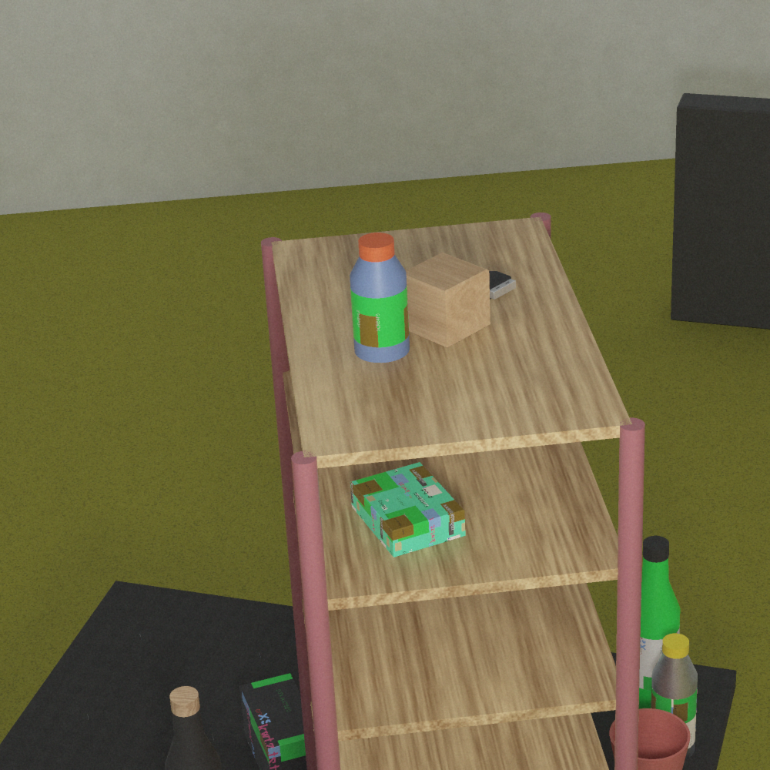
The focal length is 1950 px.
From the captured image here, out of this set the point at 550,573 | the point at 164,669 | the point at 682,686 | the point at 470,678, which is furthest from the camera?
the point at 164,669

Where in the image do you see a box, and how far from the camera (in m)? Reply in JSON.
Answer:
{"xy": [407, 509], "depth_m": 1.669}

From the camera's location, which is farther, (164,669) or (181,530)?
(181,530)

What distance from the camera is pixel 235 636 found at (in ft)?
8.232

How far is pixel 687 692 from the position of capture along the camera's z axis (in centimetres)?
221.3

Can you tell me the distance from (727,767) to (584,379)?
1.735m

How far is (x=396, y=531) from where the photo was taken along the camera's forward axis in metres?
1.644

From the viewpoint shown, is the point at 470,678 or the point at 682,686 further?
the point at 682,686

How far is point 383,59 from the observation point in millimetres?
5116

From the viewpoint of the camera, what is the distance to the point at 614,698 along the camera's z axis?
5.571ft

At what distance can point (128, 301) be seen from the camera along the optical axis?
4.747m

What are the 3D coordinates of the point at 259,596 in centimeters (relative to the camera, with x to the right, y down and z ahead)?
(-23.5, 39.7, 366.5)

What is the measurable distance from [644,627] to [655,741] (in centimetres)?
13.1

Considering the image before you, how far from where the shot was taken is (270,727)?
7.322 ft

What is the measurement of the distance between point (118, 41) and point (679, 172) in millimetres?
1560

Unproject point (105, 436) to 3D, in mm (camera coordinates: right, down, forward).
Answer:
(-600, 112, 4196)

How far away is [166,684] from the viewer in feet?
7.970

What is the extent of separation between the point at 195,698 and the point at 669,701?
0.552 meters
